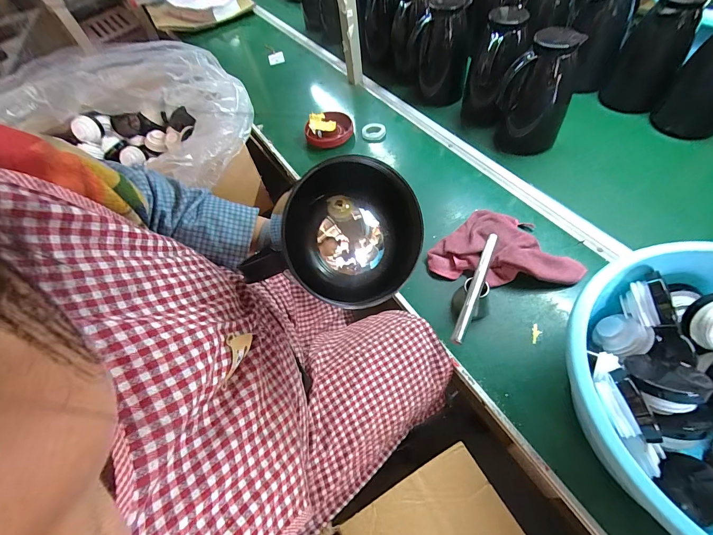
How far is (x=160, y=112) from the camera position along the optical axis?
96.6cm

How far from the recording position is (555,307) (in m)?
0.557

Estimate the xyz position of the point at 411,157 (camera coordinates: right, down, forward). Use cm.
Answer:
(13.9, -27.5, 84.9)

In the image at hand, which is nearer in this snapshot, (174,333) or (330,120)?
(174,333)

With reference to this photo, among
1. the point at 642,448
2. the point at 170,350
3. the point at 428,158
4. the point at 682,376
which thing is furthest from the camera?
the point at 428,158

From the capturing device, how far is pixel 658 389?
381mm

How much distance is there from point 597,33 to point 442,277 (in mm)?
764

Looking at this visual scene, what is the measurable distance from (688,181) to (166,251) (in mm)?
1132

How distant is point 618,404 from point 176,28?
81.87 inches

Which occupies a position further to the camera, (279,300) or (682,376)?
(279,300)

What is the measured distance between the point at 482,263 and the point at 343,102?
82.9cm

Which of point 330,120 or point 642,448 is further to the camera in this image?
point 330,120

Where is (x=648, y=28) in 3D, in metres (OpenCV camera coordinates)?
(0.643, -0.525, 0.745)

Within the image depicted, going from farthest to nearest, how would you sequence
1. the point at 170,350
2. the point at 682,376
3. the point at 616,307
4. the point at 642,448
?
the point at 616,307
the point at 682,376
the point at 642,448
the point at 170,350

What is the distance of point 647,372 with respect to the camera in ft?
1.395

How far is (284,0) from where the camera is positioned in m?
1.485

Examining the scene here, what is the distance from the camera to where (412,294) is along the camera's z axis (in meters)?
0.611

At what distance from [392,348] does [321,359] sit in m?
0.104

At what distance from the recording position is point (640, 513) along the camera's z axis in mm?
406

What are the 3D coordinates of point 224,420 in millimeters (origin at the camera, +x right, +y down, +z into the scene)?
(-104, 120, 265)

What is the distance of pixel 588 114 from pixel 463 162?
36.8 cm

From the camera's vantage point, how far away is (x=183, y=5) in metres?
1.470

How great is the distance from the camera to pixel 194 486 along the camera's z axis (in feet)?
0.750
